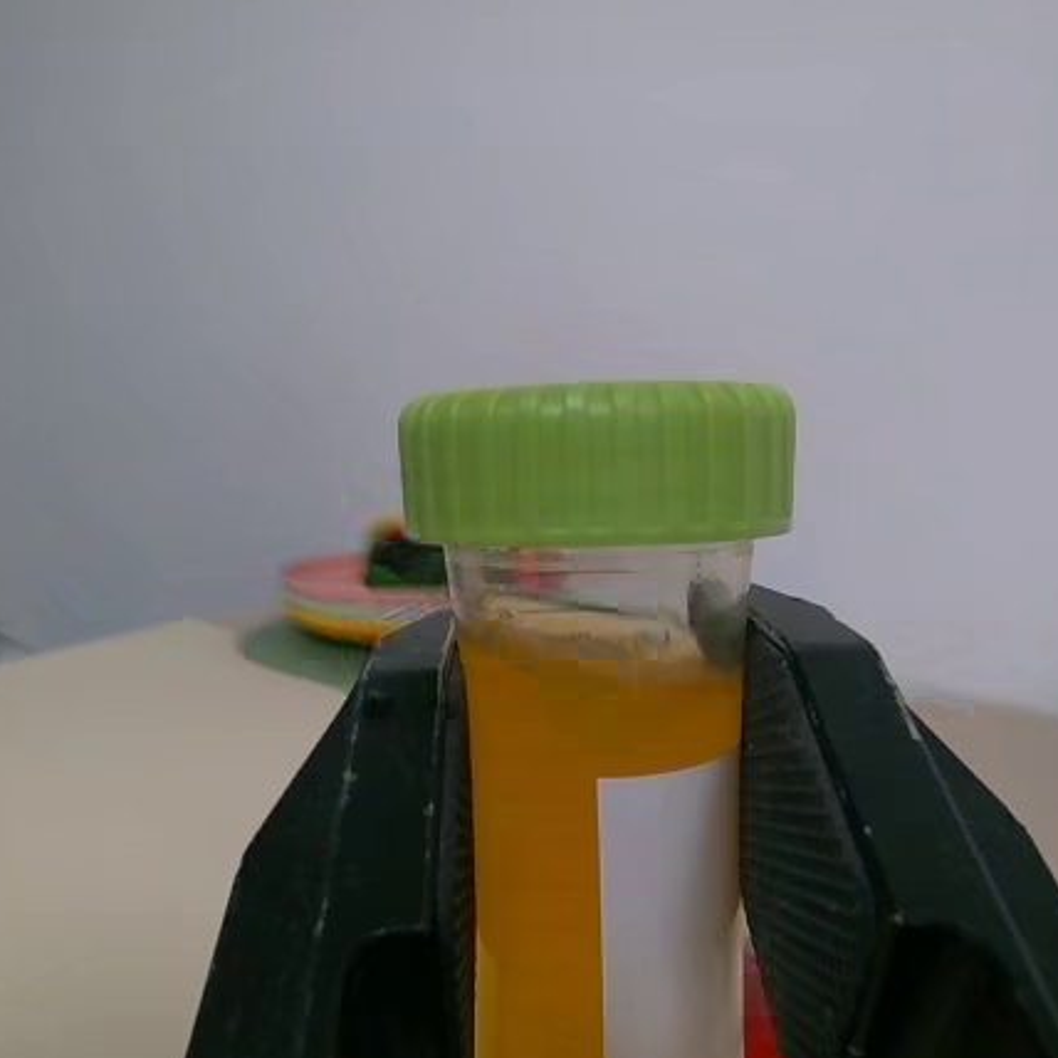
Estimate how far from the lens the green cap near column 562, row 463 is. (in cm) 7.1 cm
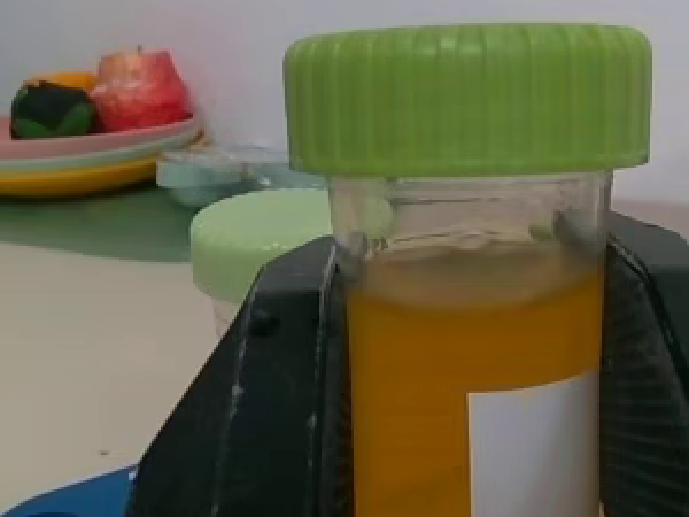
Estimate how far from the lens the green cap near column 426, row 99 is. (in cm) 7.1 cm
